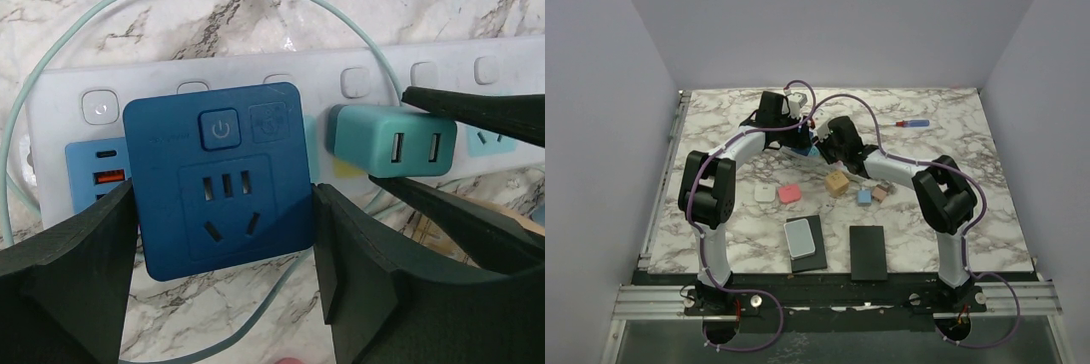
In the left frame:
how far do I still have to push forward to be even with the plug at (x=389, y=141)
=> 0.019 metres.
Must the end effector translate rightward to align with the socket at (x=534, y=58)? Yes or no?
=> Yes.
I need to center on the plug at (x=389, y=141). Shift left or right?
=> Right.
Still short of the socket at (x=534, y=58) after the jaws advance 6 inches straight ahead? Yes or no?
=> No.
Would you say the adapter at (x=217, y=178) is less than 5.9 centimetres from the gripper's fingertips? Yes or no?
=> Yes.
